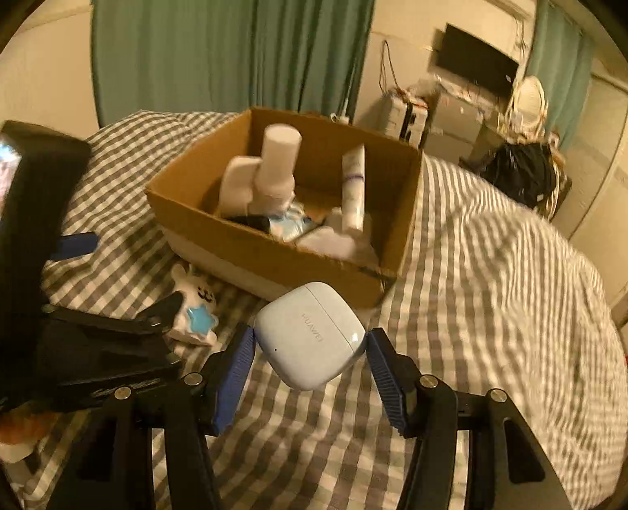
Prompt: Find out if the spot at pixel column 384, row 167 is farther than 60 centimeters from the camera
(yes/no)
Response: No

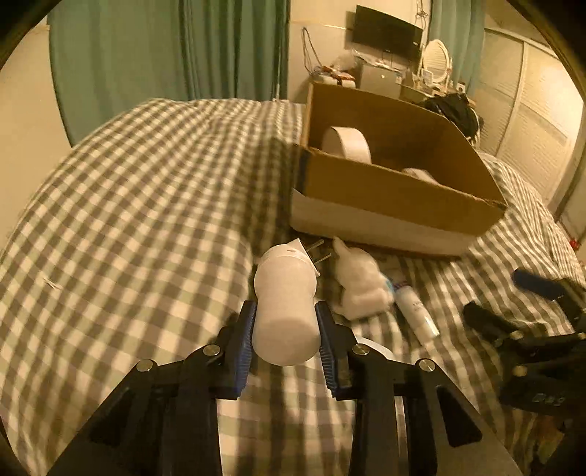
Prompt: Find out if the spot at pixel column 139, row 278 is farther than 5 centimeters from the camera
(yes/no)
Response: Yes

